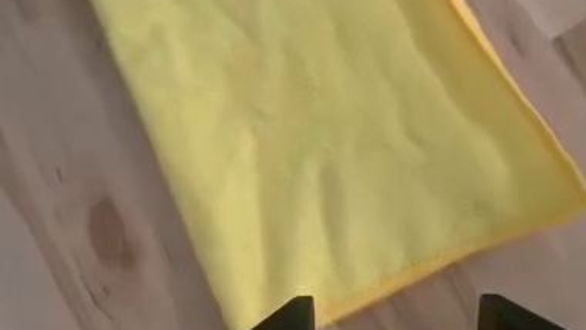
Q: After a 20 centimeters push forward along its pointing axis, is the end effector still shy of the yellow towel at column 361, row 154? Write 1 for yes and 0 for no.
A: 0
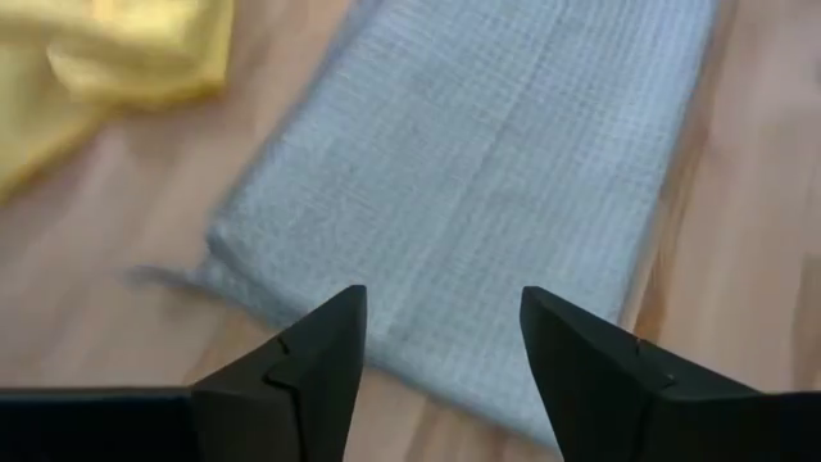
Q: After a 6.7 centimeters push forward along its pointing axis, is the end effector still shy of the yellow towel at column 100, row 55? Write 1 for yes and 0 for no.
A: 1
